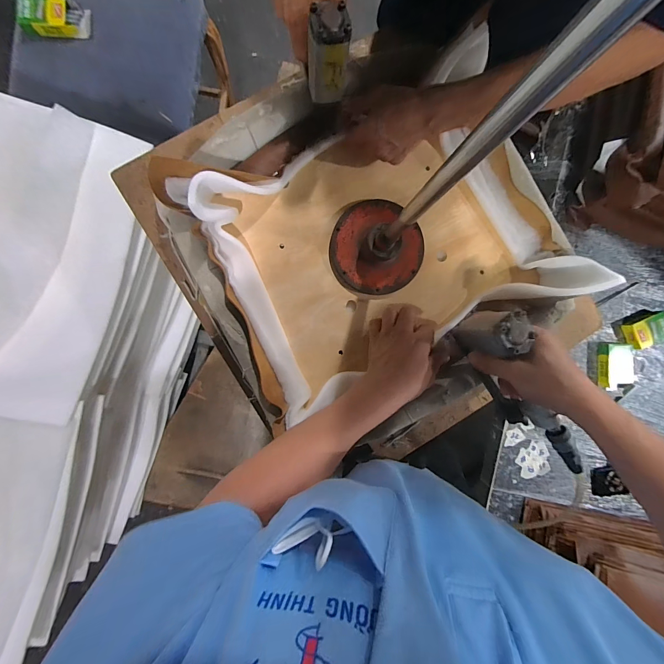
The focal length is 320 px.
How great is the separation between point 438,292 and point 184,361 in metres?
1.093

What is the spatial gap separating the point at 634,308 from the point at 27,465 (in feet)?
4.983

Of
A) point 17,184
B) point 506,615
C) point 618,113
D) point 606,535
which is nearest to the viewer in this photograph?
point 506,615

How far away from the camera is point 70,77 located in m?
0.807

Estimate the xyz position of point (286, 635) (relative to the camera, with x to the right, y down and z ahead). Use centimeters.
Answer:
(-2.4, 16.1, 17.3)

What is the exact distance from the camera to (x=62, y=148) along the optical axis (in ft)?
1.961

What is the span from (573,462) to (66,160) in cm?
98.2

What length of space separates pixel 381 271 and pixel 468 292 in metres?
0.153

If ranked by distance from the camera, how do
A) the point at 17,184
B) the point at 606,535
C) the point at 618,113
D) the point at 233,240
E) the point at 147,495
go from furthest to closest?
the point at 147,495 → the point at 606,535 → the point at 618,113 → the point at 17,184 → the point at 233,240

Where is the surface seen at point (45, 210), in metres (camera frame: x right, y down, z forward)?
(-0.553, -0.235, 0.620)

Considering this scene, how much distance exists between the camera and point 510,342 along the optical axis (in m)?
0.374

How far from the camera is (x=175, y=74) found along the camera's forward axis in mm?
862

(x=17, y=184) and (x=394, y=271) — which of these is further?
(x=17, y=184)

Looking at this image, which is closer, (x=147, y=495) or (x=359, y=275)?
(x=359, y=275)

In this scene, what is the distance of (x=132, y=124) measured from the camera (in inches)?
32.10

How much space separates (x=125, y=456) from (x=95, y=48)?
3.857 feet

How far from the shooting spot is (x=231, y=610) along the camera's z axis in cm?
18.5

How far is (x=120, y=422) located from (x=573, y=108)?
63.43 inches

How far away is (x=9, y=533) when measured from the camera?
0.642 meters

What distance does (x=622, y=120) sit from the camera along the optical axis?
0.740 metres

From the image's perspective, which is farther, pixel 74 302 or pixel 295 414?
pixel 74 302

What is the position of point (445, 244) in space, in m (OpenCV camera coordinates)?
(0.186, -0.143, 0.525)

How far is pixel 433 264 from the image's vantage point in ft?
1.715
